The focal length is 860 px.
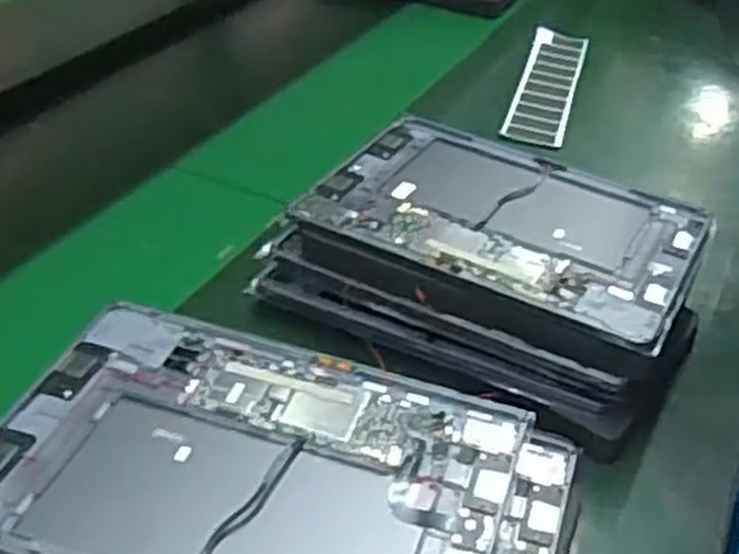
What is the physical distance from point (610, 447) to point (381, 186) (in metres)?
0.241

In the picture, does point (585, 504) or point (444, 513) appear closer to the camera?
point (444, 513)

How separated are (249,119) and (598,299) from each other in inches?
16.68

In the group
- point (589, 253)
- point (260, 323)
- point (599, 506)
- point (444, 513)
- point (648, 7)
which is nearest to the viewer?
point (444, 513)

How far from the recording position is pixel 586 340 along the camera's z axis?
1.677 ft

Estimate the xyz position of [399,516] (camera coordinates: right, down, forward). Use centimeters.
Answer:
(1.6, 12.1, 43.6)

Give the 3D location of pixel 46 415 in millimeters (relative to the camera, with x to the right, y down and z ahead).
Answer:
(-165, 72, 473)

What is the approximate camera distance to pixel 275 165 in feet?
2.579

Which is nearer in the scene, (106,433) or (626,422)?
(106,433)

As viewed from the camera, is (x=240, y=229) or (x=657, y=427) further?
(x=240, y=229)

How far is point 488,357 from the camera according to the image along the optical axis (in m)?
0.554

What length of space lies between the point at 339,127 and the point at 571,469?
445 millimetres

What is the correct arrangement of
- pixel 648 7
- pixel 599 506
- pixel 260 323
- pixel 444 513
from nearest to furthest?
pixel 444 513 → pixel 599 506 → pixel 260 323 → pixel 648 7

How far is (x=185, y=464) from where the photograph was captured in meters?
0.453

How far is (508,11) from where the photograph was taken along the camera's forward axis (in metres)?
1.087

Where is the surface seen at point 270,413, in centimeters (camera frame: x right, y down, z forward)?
(-5.3, 7.5, 48.3)

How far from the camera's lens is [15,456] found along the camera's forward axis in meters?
0.451

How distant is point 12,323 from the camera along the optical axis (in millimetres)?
624

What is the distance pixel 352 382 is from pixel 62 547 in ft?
0.559

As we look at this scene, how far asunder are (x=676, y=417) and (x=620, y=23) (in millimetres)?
684

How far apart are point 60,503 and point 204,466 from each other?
0.218ft

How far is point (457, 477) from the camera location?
1.483 ft

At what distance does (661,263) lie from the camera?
0.548m
